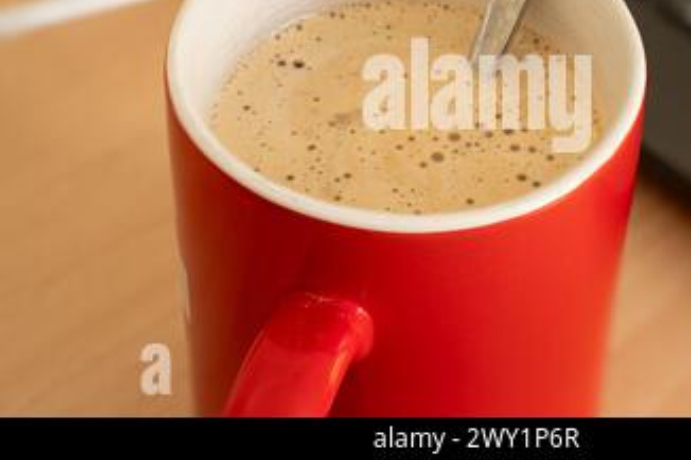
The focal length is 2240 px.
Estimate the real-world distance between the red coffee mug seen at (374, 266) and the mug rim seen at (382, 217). 0.9 centimetres
